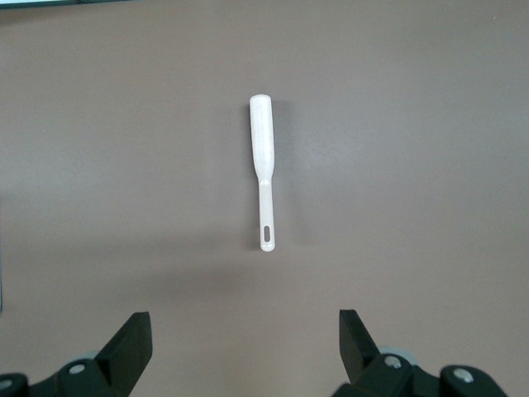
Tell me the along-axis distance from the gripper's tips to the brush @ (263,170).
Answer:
The forward offset of the brush @ (263,170) from the gripper's fingertips along the tool axis is 416 millimeters.
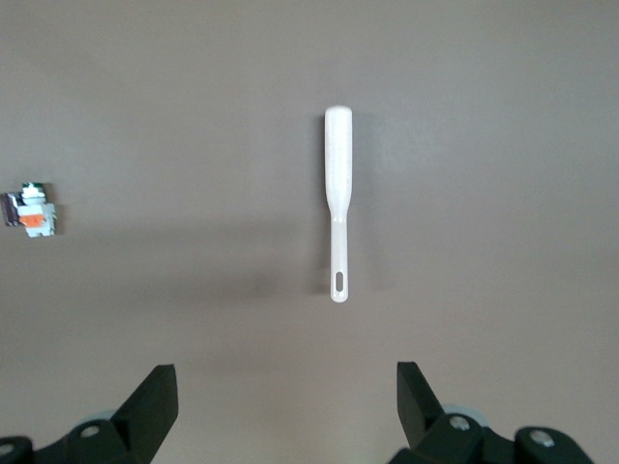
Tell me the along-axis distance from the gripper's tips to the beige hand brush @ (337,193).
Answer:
The forward offset of the beige hand brush @ (337,193) from the gripper's fingertips along the tool axis is 384 millimeters.
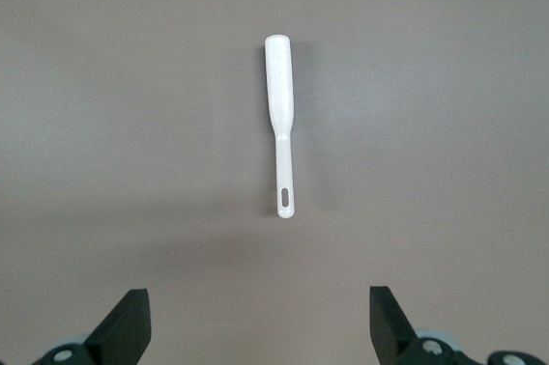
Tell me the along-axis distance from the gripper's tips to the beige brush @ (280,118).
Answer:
The forward offset of the beige brush @ (280,118) from the gripper's fingertips along the tool axis is 415 millimeters.
